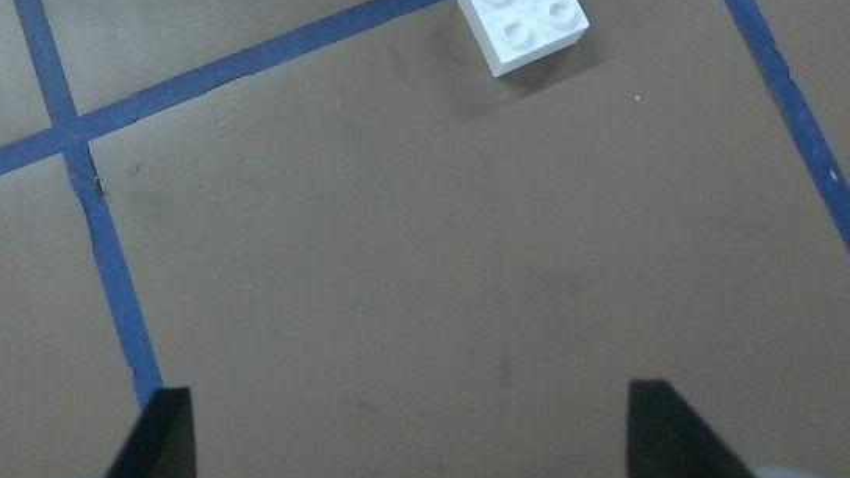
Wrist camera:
In the left-right direction, the block is displaced from the claw by 4.4 centimetres to the right.
The fingertips would come level with the block after a forward move of 9.1 centimetres.
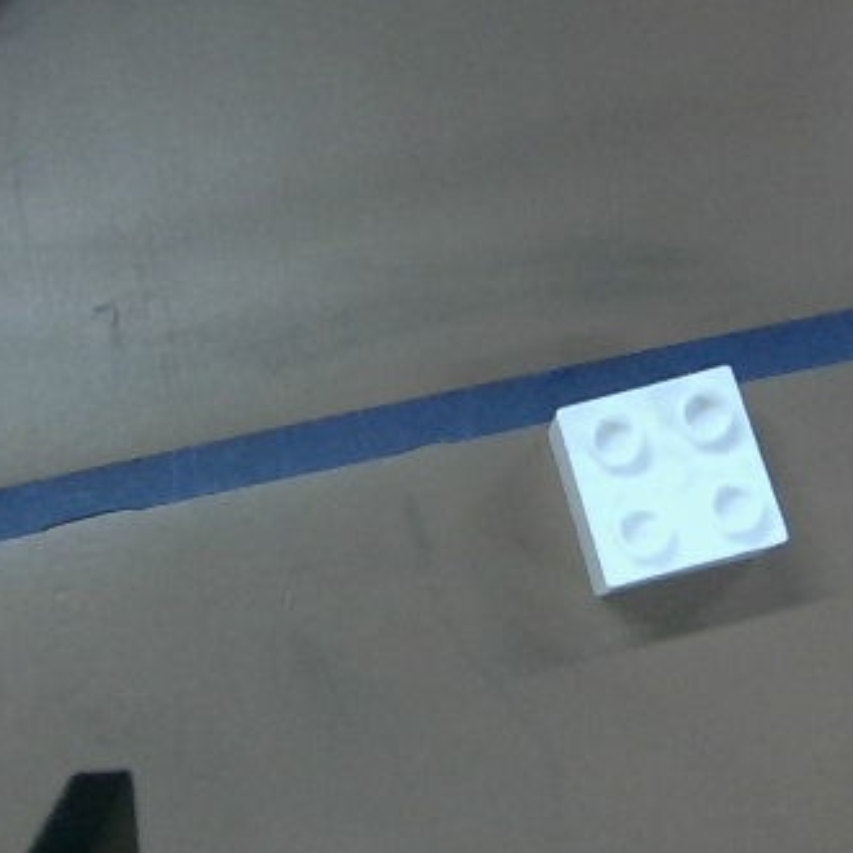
In the left-right direction, the block is displaced from the claw by 3.2 centimetres to the right.
The fingertips would come level with the block after a forward move of 4.8 centimetres.
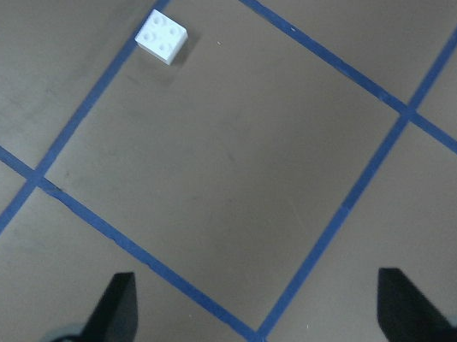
In the left-right direction, the block is displaced from the claw by 6.8 centimetres to the left.
The fingertips would come level with the block after a forward move of 19.2 centimetres.
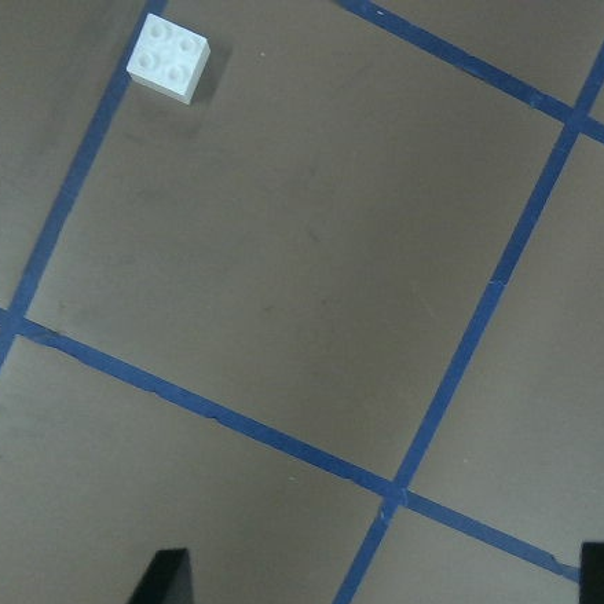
In the left-right direction, the block is displaced from the claw by 9.9 centimetres to the left.
The fingertips would come level with the block after a forward move of 18.7 centimetres.
